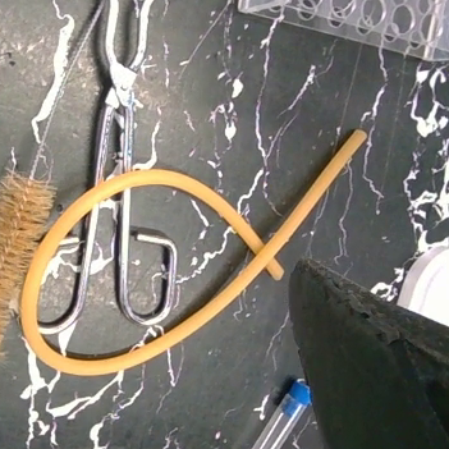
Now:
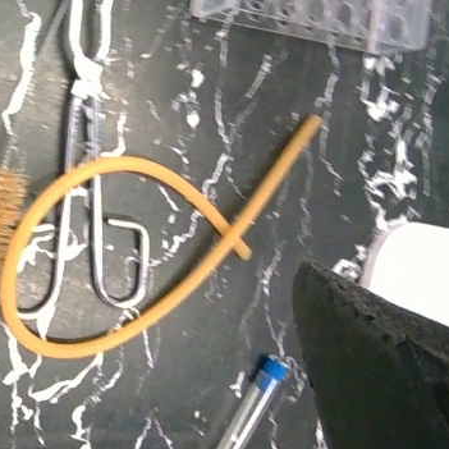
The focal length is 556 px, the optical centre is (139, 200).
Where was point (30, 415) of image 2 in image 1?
[46, 430]
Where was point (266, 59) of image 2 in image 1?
[312, 69]
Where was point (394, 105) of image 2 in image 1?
[444, 121]
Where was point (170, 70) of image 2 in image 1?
[209, 79]
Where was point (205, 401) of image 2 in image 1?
[227, 422]
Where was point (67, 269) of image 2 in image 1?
[91, 283]
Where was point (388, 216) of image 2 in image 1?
[430, 238]
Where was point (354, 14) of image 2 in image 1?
[412, 18]
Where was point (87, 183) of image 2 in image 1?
[116, 196]
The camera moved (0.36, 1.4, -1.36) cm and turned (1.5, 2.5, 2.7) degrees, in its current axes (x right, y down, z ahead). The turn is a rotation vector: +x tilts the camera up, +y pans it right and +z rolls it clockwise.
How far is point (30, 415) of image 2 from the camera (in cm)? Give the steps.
In image 1: (46, 430)
Lens distortion: small
With the camera's turn undone = (46, 430) rotated by (-1.5, -2.5, -2.7) degrees = (31, 454)
Parallax in y = 454 − 415 = 39 px
Pixels from centre = 454 − 200 = 254 px
Depth = (focal length × move down − pixels from centre × move ahead) ÷ parallax = (556 × 1.4 − 254 × (-1.36)) ÷ 39 = (778.4 − (-345.44)) ÷ 39 = 1123.84 ÷ 39 = 28.8 cm
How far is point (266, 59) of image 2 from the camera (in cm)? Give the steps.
In image 1: (312, 69)
Lens distortion: small
With the camera's turn undone = (312, 69) rotated by (-1.5, -2.5, -2.7) degrees = (279, 78)
Parallax in y = 78 − 59 = 19 px
Pixels from centre = 78 − 200 = -122 px
Depth = (focal length × move down − pixels from centre × move ahead) ÷ parallax = (556 × 1.4 − (-122) × (-1.36)) ÷ 19 = (778.4 − 165.92) ÷ 19 = 612.48 ÷ 19 = 32.2 cm
